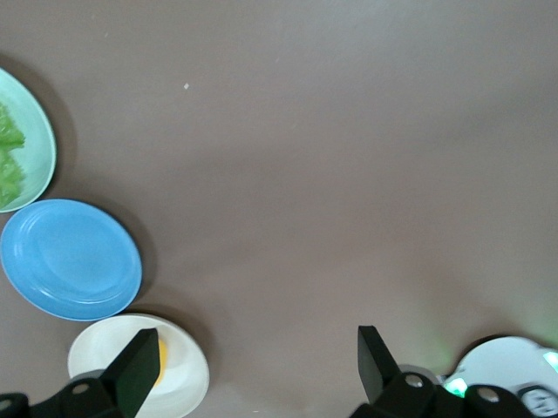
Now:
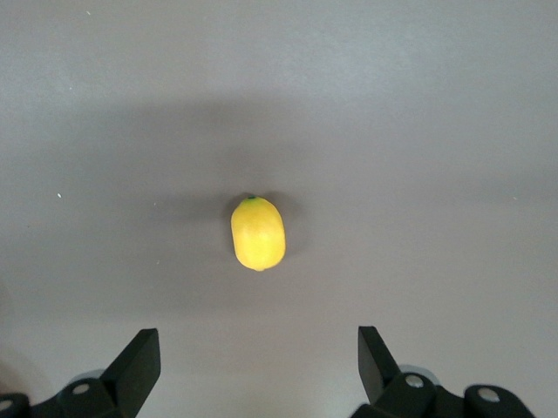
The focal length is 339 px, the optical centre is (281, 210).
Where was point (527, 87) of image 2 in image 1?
out of view
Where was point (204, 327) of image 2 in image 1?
[355, 186]
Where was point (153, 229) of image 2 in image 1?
[281, 90]
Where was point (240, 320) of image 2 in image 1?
[389, 164]
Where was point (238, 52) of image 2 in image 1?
out of view
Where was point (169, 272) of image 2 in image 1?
[308, 133]
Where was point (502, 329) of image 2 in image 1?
out of view
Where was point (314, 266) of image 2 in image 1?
[452, 74]
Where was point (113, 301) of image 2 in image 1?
[261, 187]
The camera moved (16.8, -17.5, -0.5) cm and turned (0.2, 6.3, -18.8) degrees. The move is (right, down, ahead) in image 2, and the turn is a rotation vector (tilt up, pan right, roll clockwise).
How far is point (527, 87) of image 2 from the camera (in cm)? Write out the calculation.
Match in image 1: out of view, so can't triangulate
Depth ≈ 37.2 cm
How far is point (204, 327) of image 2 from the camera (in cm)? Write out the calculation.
Match in image 1: (355, 186)
Lens distortion: small
Without the rotation = (355, 186) rotated by (-0.2, -6.3, 18.8) degrees = (321, 206)
Disparity in y = 206 - 327 = -121 px
Pixels from centre = 206 - 210 = -4 px
Depth = (focal length * move down - pixels from centre * move ahead) / disparity = (339 * (-17.5) - (-4) * (-0.5)) / (-121) = (-5932.5 - 2) / (-121) = -5934.5 / (-121) = 49.0 cm
